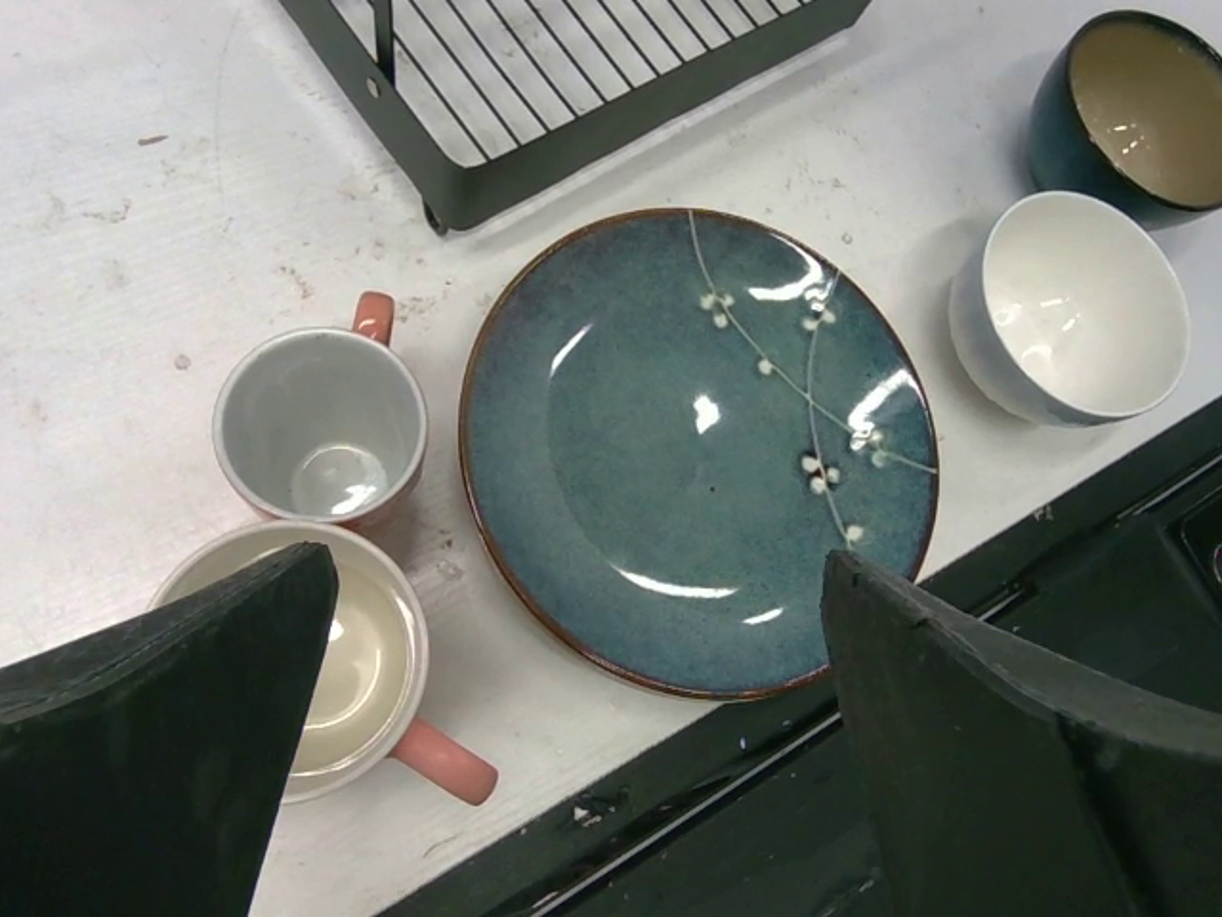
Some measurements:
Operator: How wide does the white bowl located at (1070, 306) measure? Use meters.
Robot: 0.122
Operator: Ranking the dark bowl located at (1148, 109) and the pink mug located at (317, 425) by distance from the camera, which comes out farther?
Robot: dark bowl
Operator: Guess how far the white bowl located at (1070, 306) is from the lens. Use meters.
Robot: 0.436
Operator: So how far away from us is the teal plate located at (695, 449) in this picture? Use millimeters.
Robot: 364
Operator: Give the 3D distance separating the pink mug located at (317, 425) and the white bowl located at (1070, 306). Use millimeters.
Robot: 384
